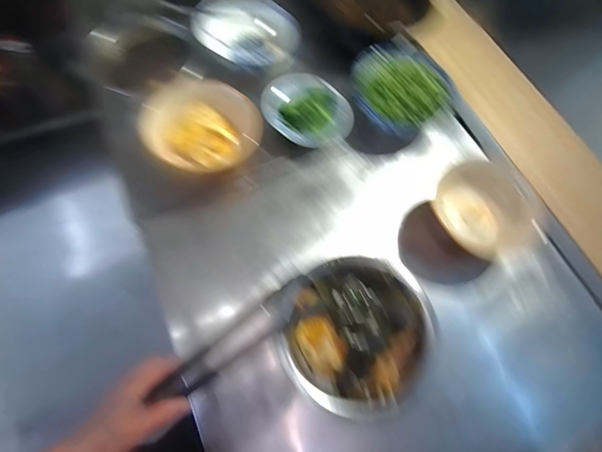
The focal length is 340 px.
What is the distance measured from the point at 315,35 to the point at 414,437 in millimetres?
902

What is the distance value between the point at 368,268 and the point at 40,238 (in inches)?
57.21

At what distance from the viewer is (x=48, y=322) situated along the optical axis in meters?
1.347

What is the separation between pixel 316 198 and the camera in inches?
28.71

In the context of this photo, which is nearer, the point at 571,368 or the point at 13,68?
the point at 571,368

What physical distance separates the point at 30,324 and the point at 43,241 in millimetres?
333

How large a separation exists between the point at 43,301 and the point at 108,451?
131.2 centimetres

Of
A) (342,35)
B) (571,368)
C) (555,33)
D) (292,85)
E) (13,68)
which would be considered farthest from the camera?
(555,33)

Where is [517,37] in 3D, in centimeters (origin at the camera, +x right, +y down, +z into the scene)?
(114.3, -99.8, 179.4)

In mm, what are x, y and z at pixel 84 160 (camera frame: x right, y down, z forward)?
(-936, -283, 1466)

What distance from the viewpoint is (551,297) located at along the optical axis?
25.05 inches

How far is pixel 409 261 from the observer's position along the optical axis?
69.1 centimetres

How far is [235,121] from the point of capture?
2.442ft

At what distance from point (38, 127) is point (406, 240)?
160.3cm

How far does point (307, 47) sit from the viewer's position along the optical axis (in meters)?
0.867

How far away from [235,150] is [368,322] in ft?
1.325

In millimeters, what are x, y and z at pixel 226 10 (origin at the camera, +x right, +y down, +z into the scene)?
(-171, -497, 783)

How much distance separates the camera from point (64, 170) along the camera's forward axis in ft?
4.745

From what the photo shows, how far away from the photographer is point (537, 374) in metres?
0.588

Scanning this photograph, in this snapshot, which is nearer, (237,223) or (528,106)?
(237,223)

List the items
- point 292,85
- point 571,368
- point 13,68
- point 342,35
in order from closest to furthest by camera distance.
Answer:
point 571,368 < point 292,85 < point 342,35 < point 13,68

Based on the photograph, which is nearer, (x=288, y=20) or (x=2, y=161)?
(x=288, y=20)

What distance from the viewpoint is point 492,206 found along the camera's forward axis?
2.224 feet
